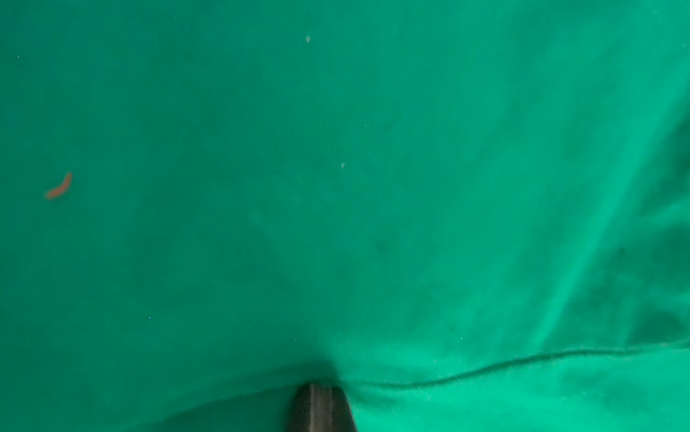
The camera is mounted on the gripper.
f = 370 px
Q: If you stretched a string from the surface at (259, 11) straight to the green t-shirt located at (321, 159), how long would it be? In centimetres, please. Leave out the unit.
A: 3.5
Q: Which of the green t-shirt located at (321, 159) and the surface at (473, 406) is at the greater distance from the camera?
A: surface at (473, 406)
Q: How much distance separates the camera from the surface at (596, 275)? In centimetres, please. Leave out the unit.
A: 12.1
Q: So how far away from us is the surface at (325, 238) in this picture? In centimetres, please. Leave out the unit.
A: 9.8
